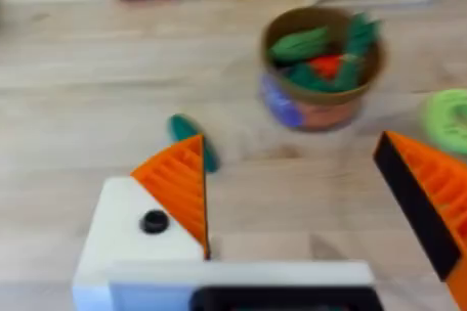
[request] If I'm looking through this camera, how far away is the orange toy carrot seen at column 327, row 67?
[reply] 45.0 centimeters
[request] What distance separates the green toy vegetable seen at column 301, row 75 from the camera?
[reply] 44.1 centimeters
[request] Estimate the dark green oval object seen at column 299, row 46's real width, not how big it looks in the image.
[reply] 3.2 centimeters
